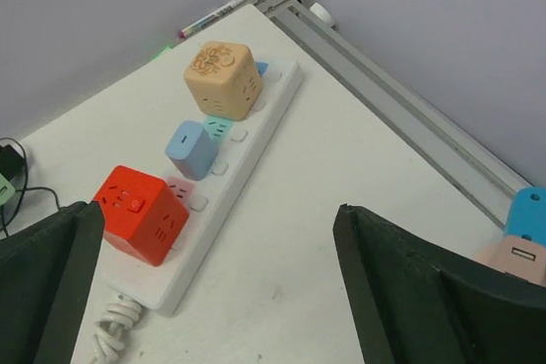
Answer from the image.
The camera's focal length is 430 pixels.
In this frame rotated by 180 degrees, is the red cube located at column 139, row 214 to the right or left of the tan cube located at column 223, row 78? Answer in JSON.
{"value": "right"}
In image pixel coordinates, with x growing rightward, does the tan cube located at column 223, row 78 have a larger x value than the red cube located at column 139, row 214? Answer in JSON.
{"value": "yes"}
